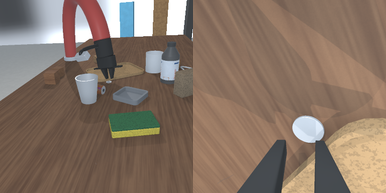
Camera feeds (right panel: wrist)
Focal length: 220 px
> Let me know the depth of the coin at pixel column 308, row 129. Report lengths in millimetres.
Approximately 152 millimetres.
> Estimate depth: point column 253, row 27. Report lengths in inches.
Approximately 5.1 inches.
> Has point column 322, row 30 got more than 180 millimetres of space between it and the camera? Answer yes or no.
No.
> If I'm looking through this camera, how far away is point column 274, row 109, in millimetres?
Approximately 155 millimetres.
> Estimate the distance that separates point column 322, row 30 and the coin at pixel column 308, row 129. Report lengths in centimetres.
Approximately 6.8 centimetres.
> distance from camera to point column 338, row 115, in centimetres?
Approximately 14.1 centimetres.
